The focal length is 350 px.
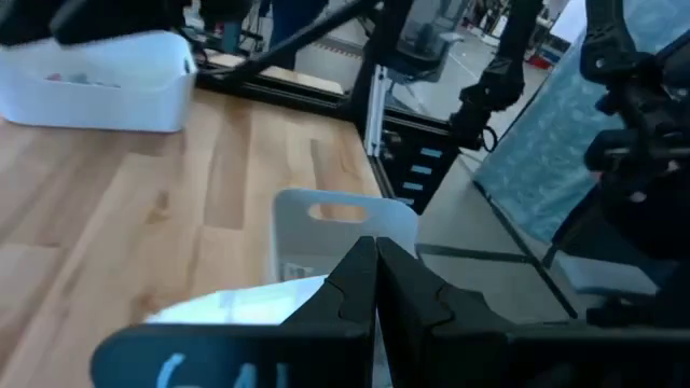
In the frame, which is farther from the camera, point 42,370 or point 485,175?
point 485,175

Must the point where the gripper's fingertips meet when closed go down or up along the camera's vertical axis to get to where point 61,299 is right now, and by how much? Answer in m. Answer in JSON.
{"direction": "down", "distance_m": 0.054}

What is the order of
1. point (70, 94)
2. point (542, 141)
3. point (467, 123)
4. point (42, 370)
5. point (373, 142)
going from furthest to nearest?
point (542, 141) > point (467, 123) > point (373, 142) > point (70, 94) > point (42, 370)

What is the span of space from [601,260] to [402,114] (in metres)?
1.782

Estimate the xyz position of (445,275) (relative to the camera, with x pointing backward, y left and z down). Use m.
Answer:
(-1.557, -0.439, 0.349)

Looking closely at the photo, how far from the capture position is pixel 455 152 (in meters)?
0.707

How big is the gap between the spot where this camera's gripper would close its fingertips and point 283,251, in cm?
23.7

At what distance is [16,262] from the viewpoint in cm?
25.8

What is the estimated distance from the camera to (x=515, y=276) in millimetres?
1711

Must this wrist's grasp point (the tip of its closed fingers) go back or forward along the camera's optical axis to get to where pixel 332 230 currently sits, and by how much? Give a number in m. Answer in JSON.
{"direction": "forward", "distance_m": 0.224}

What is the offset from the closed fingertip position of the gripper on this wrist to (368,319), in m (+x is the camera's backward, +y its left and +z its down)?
(0.050, 0.007, 0.002)

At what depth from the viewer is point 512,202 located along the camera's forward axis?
2.135 m

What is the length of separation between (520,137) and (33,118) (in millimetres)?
2207

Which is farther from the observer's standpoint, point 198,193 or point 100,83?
point 100,83

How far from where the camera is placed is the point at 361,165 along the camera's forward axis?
538 mm

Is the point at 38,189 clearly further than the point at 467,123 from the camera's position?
No

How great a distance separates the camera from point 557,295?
1697 mm

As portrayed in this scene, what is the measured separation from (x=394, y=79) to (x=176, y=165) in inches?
14.96

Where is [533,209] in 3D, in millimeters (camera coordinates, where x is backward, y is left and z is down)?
(-2021, -1081, 72)

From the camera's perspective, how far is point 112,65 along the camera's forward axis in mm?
464

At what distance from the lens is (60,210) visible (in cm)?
30.5

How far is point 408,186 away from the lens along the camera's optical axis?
732 mm

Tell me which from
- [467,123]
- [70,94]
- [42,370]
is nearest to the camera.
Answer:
[42,370]

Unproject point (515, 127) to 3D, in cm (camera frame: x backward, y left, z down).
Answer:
(-209.5, -101.6, -42.0)

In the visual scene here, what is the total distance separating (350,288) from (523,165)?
2.267m

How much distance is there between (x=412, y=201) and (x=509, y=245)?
1395 mm

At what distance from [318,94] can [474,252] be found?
137.8cm
